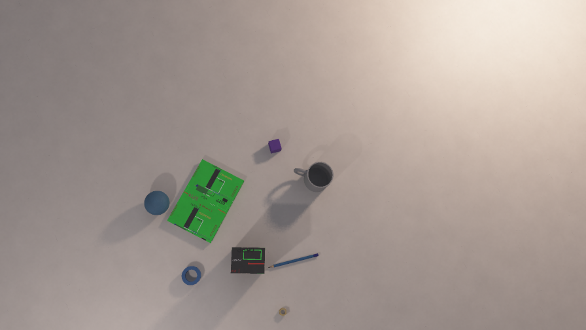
estimated 3D distance, the spot at x=182, y=280 to the pen at pixel x=294, y=260	31 centimeters
estimated 3D distance, the book at pixel x=206, y=201 to the box at pixel x=248, y=260	23 centimeters
estimated 3D distance, the spot at x=202, y=232 to the spot at x=215, y=183	14 centimeters
estimated 3D distance, the spot at x=216, y=167 to the spot at x=155, y=205	20 centimeters
estimated 3D distance, the spot at x=286, y=263 to the spot at x=256, y=190	22 centimeters
camera proximity the box at pixel x=248, y=260 vs the spot at x=256, y=190	the box at pixel x=248, y=260
the spot at x=215, y=183 distance from lens	125 centimeters
lens-to-book at pixel x=206, y=201 distance	124 centimeters
